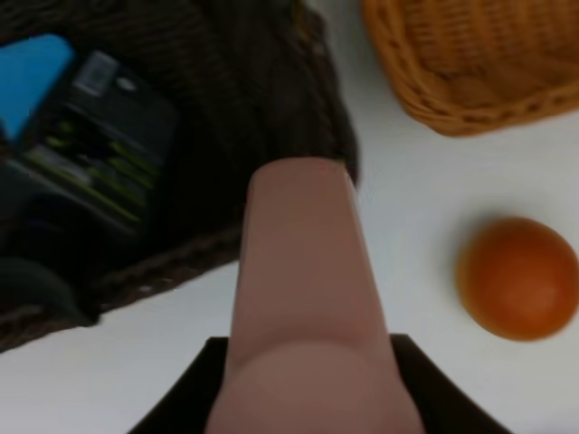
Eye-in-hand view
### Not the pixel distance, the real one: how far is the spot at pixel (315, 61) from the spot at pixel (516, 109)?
I get 10.0 centimetres.

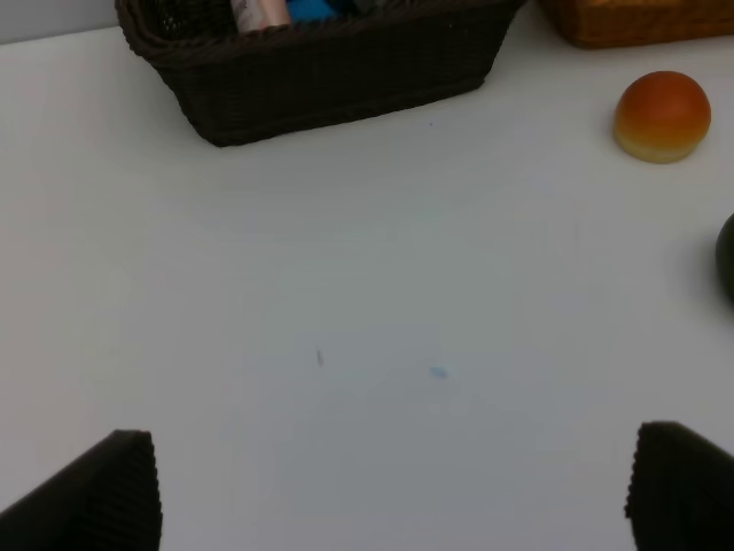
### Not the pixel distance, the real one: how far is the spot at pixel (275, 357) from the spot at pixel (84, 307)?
I get 13.0 centimetres.

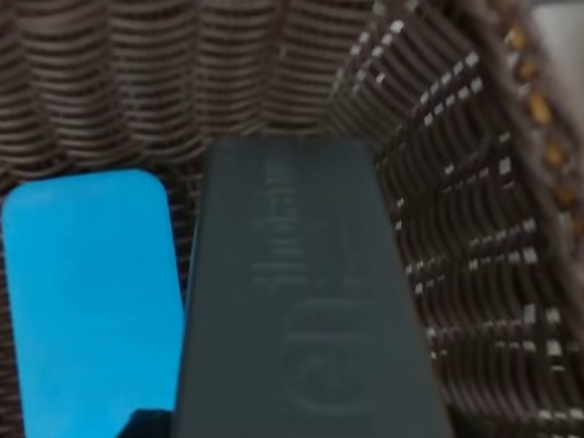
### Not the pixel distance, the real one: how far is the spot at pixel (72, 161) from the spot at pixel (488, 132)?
I get 14.7 centimetres.

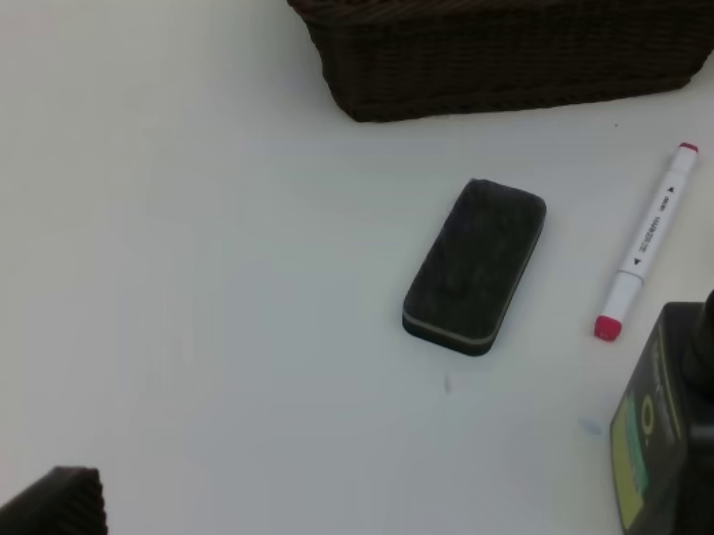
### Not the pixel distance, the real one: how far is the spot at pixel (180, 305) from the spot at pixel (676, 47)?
I get 34.2 centimetres.

